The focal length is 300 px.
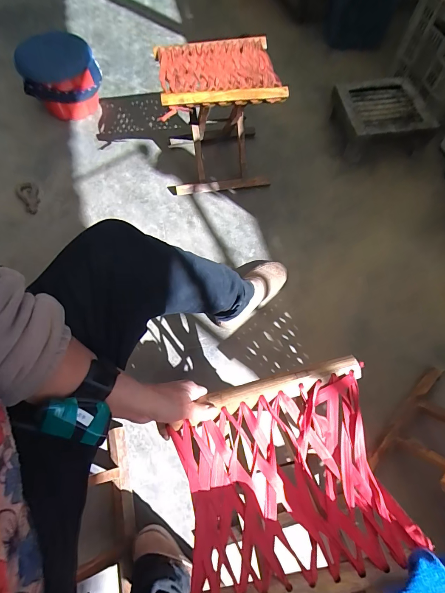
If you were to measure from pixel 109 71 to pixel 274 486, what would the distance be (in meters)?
1.513

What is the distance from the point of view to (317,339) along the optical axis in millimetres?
763

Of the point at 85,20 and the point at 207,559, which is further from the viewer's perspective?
the point at 85,20

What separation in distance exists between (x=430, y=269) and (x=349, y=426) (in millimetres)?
625

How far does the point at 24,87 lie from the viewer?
106.0cm

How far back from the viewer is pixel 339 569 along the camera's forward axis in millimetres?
364

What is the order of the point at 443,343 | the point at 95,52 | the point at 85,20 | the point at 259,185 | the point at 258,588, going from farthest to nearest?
the point at 85,20 → the point at 95,52 → the point at 259,185 → the point at 443,343 → the point at 258,588

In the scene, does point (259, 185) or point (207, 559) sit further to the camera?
point (259, 185)

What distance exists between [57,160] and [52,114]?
0.226 metres

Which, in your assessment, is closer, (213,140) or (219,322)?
(219,322)

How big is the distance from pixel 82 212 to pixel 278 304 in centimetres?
69.8

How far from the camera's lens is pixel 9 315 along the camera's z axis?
293mm

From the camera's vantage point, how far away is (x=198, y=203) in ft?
3.168

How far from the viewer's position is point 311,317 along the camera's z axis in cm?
79.9

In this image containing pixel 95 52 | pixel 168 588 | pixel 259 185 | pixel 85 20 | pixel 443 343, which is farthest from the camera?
pixel 85 20

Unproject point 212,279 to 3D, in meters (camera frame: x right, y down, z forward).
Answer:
(-0.020, -0.034, 0.591)

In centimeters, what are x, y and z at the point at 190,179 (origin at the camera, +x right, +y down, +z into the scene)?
(-10.8, -39.7, 101.6)

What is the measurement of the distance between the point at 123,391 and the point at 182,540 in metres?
0.424

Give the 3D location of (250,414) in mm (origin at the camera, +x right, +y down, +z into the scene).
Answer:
(40, 170, 432)

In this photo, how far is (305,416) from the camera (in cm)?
44.3

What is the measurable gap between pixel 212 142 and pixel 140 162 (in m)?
0.256

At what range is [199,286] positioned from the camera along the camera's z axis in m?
0.552

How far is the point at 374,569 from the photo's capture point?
36.2 cm
